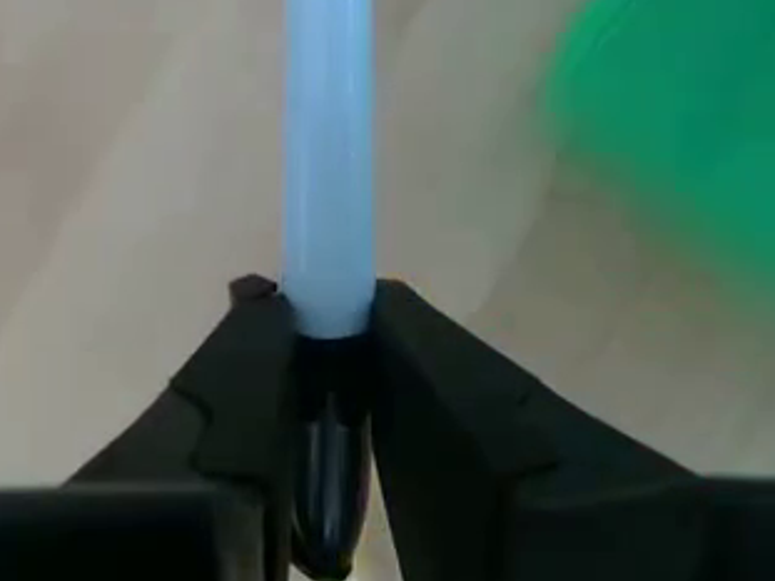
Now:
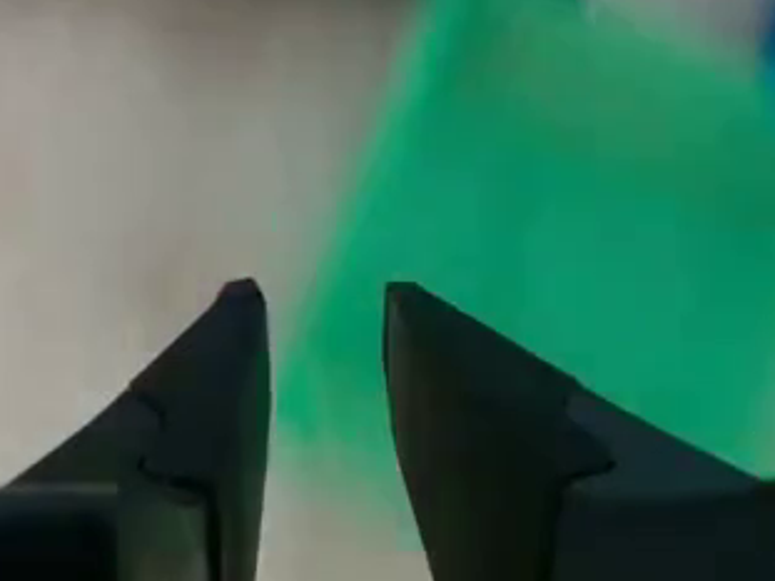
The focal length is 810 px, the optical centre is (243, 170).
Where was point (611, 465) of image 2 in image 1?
on the gripper
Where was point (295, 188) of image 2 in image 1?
out of view
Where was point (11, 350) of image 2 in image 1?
[218, 10]
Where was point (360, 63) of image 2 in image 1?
out of view
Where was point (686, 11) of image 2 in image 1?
out of view
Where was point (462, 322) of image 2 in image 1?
on the gripper
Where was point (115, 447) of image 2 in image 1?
on the gripper
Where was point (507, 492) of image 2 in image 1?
on the gripper
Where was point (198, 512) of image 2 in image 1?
on the gripper
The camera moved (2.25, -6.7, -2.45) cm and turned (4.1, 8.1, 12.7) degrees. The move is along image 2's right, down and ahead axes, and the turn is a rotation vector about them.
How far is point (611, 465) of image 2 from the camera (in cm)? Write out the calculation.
Match in image 1: it moves with the camera, so can't triangulate
Depth ≈ 6.0 cm
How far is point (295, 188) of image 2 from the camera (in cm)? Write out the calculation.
Match in image 1: out of view, so can't triangulate
Depth ≈ 22.4 cm
